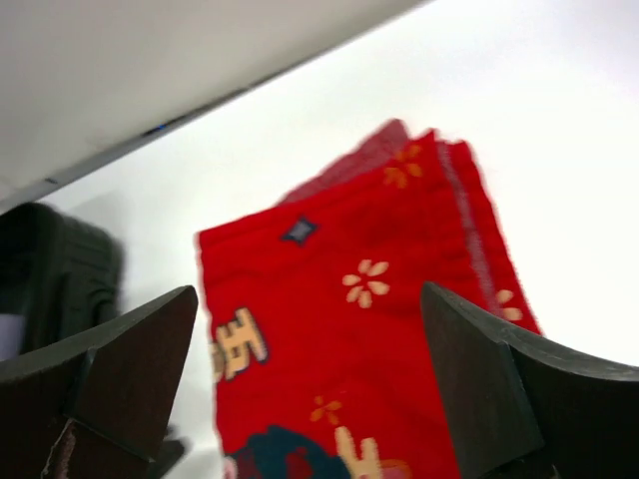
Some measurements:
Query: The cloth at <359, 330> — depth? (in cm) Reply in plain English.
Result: 30.6 cm or so.
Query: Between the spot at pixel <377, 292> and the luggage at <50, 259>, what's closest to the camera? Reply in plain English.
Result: The spot at pixel <377, 292> is nearer.
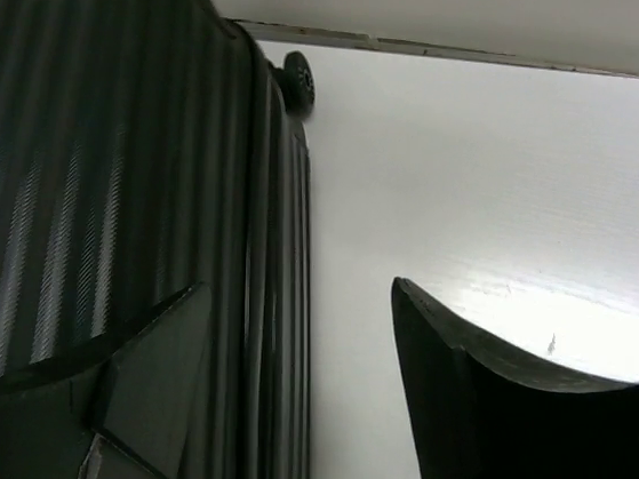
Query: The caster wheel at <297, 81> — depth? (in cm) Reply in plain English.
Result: 36.6 cm or so.
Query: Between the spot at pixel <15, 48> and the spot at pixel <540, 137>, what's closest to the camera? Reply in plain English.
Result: The spot at pixel <15, 48> is nearer.
